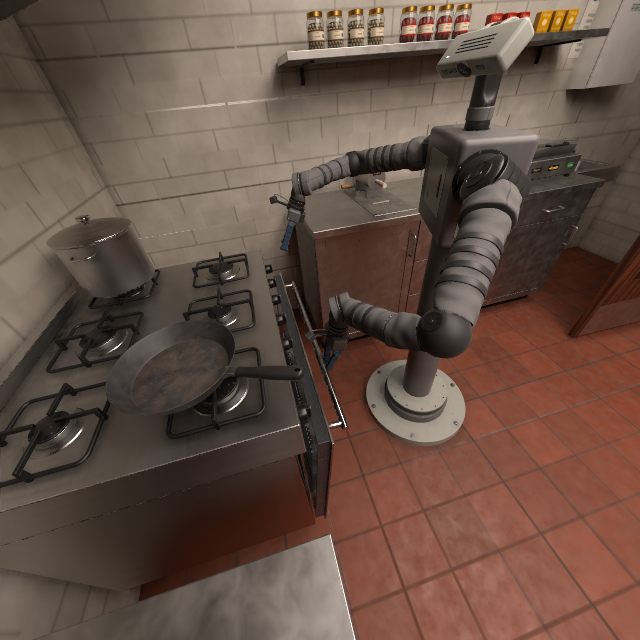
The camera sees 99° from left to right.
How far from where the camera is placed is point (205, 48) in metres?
1.256

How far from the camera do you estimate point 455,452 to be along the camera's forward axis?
133.8 cm

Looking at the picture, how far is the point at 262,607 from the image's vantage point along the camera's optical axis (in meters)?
0.413

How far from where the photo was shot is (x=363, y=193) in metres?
1.677

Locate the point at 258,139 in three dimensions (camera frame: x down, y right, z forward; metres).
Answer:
(-1.020, -0.347, 1.523)

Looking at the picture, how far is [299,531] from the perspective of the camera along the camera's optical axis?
1.144 meters

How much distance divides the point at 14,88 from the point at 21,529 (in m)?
1.451

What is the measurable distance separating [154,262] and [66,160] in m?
0.675

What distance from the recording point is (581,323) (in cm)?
175.2

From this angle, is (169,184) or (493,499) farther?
(169,184)

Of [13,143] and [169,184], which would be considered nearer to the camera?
[13,143]

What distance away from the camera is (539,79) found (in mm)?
1712

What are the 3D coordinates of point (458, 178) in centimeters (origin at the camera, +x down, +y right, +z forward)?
(-35.2, 34.4, 67.0)

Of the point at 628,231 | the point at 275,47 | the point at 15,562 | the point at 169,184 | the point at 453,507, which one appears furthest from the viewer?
the point at 628,231

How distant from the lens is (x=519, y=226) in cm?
163.3

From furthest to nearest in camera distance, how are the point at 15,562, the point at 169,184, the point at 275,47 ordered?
1. the point at 169,184
2. the point at 275,47
3. the point at 15,562

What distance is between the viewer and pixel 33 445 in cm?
54.2

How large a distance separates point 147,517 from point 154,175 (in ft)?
5.308

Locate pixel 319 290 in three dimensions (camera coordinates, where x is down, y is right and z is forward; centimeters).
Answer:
(-16.9, -0.3, 154.7)

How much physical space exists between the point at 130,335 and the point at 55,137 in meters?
1.043

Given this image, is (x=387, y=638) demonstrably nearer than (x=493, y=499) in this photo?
Yes

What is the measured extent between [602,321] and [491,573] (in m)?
1.717

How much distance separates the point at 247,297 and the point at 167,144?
112.5cm
